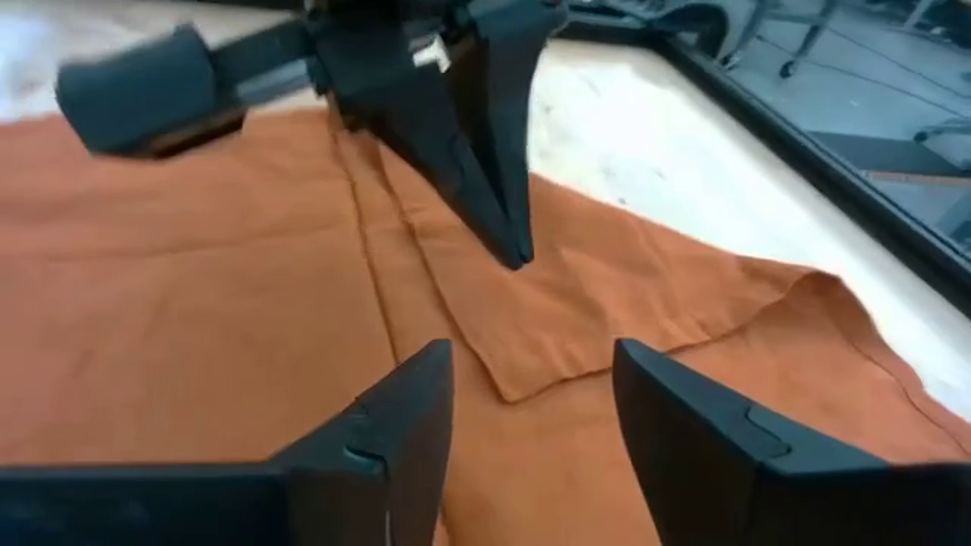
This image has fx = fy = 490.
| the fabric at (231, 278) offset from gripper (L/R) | left by 11.2 cm |
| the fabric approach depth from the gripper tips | 8.4 cm |
